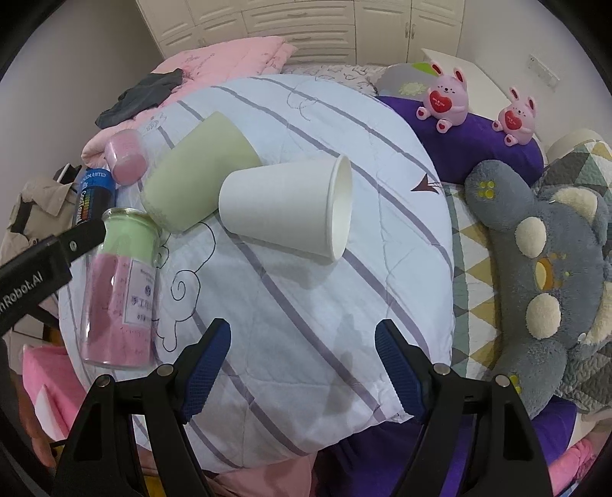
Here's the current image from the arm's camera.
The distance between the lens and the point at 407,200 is 7.5in.
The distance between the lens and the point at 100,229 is 4.9in.
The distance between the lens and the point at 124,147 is 8.8in.
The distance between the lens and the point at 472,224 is 19.9in.
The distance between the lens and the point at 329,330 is 6.3in.
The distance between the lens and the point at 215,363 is 3.7in.
